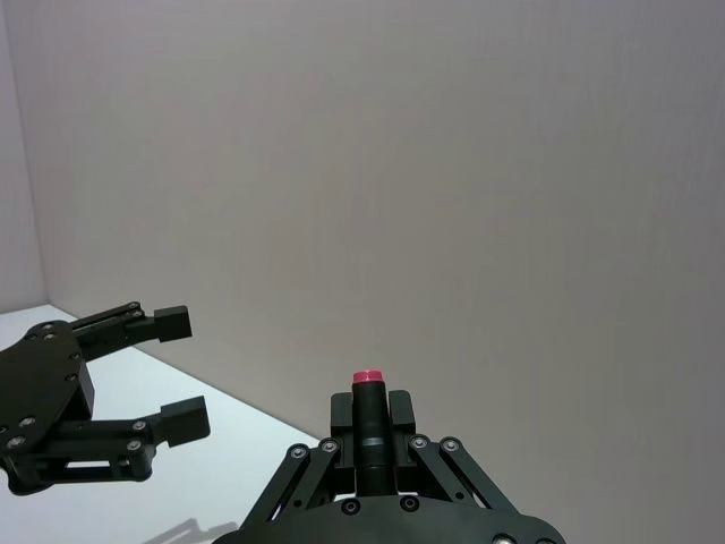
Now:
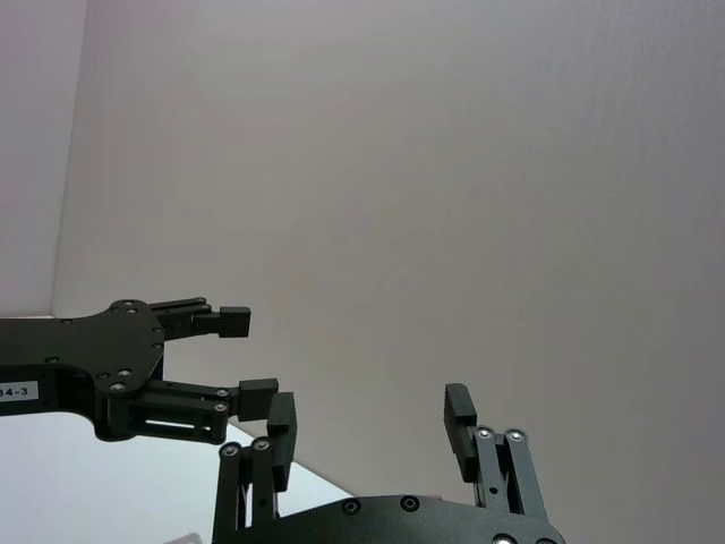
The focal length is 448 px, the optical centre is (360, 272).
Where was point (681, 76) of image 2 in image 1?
out of view
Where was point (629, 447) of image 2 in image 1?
[619, 393]
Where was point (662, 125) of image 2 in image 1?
[638, 18]
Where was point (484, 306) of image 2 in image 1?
[455, 258]
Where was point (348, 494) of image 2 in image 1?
hidden
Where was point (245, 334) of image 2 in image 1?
[188, 334]
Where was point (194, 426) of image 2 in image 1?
[112, 467]
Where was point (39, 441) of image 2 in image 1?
hidden
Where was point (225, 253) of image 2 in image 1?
[191, 226]
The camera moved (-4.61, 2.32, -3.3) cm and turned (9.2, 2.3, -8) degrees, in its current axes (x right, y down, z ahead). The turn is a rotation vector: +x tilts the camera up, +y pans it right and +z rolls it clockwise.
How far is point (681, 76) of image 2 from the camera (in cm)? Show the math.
Same point in image 1: out of view, so can't triangulate
Depth ≈ 28.3 cm
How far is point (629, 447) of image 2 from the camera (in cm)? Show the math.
Same point in image 1: (619, 393)
Lens distortion: small
With the camera's turn undone = (619, 393) rotated by (-9.2, -2.3, 8) degrees = (586, 507)
Disparity in y = 507 − 447 = 60 px
Pixels from centre = 507 − 272 = 235 px
Depth = (focal length × move down − pixels from centre × move ahead) ÷ disparity = (448 × 2.32 − 235 × (-3.3)) ÷ 60 = (1039.36 − (-775.5)) ÷ 60 = 1814.86 ÷ 60 = 30.2 cm
